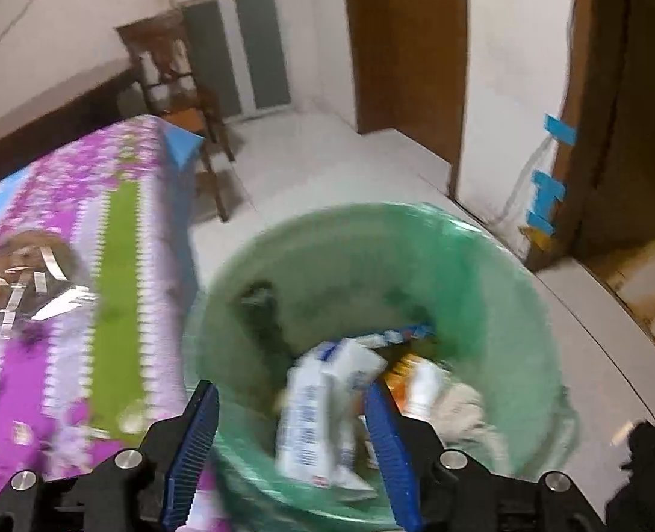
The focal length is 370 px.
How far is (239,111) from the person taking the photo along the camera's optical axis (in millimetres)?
2434

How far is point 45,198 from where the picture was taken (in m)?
0.40

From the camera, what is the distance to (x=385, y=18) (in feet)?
5.62

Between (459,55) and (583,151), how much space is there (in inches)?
22.69

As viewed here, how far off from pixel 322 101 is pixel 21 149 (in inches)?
79.14

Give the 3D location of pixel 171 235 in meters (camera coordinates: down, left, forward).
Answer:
(-0.030, 0.141, 0.315)

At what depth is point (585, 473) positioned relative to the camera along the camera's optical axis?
69.8 centimetres

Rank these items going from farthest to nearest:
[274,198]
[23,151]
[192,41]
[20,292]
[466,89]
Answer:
[192,41] → [274,198] → [466,89] → [23,151] → [20,292]

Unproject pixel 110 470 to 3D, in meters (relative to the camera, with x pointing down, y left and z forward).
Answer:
(0.043, 0.045, 0.059)

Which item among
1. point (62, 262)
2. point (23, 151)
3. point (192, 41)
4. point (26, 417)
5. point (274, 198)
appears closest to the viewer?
point (26, 417)

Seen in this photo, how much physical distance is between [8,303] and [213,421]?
251 millimetres

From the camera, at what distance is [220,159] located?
2.06 m

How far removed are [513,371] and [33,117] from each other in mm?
1503

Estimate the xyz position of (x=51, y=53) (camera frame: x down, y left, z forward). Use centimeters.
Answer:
(-135.7, 161.2, 149.6)

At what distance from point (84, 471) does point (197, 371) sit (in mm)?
91

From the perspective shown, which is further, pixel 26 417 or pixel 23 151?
pixel 23 151

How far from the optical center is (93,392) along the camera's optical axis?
178 mm

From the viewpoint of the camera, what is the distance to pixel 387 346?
0.33m

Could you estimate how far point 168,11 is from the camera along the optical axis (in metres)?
1.68

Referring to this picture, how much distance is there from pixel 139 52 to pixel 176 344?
7.485 ft

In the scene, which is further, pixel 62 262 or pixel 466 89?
pixel 466 89

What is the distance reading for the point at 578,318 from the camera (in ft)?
3.51
